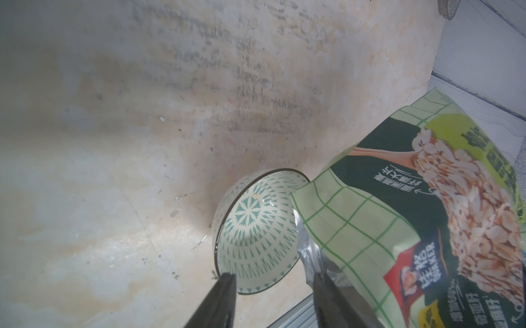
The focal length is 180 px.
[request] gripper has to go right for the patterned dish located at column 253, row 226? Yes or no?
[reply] No.
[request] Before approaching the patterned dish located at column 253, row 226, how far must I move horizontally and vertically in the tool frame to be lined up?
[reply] Left by 1.9 cm and down by 6.3 cm.
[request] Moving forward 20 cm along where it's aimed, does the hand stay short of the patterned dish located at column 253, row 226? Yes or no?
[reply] No.
